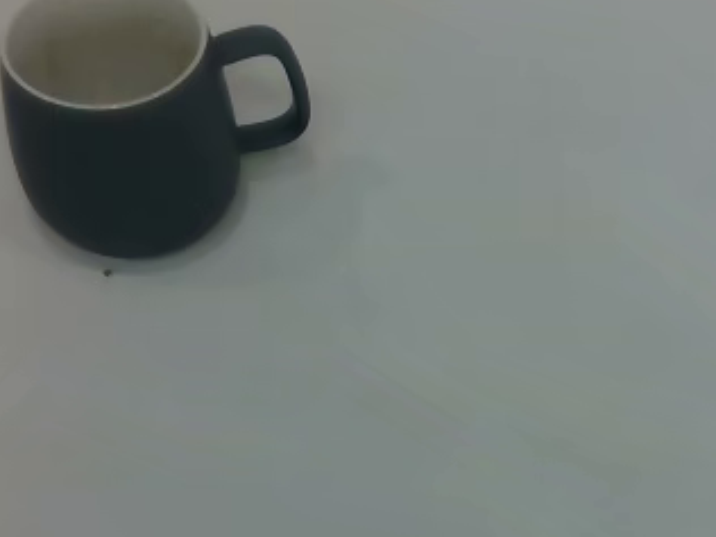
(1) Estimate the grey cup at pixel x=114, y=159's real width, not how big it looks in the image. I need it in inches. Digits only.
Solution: 4.3
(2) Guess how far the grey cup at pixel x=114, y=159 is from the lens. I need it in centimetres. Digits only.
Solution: 54.1
